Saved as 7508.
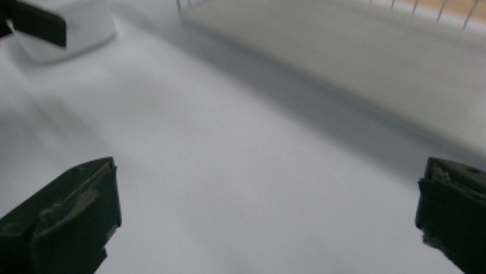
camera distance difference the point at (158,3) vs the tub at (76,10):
110mm
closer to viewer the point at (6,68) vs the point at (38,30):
The point at (38,30)
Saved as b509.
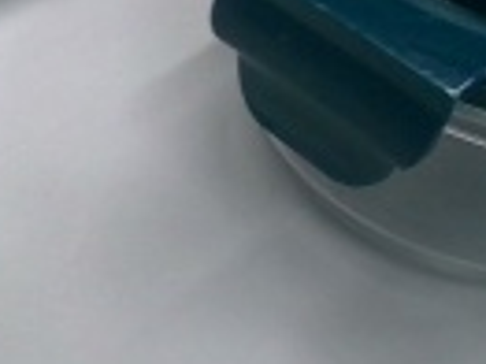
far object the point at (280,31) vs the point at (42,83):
The point at (42,83)
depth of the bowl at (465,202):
203mm
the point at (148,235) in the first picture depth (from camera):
208mm
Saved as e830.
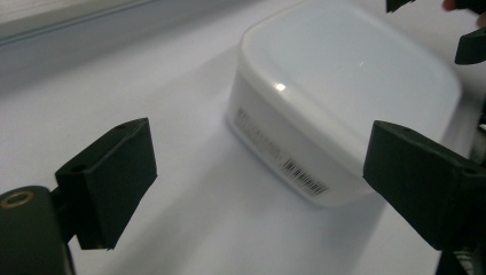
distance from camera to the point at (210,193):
148mm
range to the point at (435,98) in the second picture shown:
127mm
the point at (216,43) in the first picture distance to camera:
366mm
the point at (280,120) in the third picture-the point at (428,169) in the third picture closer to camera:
The point at (428,169) in the third picture
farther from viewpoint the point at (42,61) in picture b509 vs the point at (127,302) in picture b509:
The point at (42,61) in picture b509
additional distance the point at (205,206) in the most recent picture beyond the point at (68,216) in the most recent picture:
79mm
